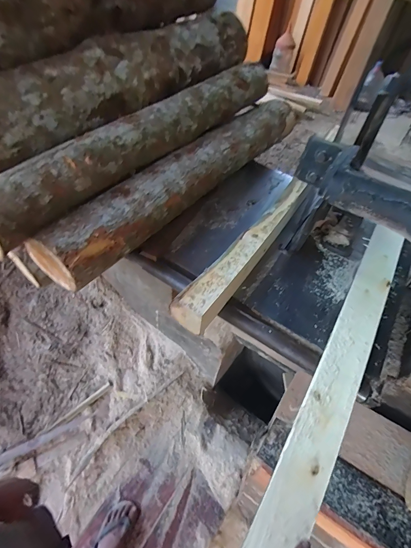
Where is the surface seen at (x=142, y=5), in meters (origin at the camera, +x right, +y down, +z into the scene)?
(-0.196, -0.834, 0.947)

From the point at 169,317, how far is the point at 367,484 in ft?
2.777

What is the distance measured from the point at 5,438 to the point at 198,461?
755 mm

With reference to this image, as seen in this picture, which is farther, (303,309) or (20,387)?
(20,387)

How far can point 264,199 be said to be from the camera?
43.54 inches

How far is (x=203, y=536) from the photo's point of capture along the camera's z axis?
1119mm

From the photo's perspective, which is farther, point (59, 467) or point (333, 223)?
point (59, 467)

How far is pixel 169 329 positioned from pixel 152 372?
211mm

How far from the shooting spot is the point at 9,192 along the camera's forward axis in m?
0.642

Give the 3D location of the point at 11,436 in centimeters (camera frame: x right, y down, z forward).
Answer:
(-74.7, 62.3, 116.9)

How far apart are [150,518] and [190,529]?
0.155 metres

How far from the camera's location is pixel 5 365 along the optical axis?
4.192ft

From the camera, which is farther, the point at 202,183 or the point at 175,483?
the point at 175,483

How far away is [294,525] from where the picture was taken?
522 millimetres

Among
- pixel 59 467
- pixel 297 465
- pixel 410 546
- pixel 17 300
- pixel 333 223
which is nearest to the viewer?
pixel 297 465

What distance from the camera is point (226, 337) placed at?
1152 millimetres

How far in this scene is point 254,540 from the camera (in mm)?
510

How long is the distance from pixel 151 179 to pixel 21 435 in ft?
3.571

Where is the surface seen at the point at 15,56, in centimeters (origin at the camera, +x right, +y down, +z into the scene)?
(-45.7, -52.4, 73.4)

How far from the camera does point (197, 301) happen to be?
704mm

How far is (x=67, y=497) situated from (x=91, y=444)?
18.1 cm

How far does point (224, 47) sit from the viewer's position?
1.138m

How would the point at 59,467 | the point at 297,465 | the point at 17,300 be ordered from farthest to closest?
the point at 17,300 → the point at 59,467 → the point at 297,465
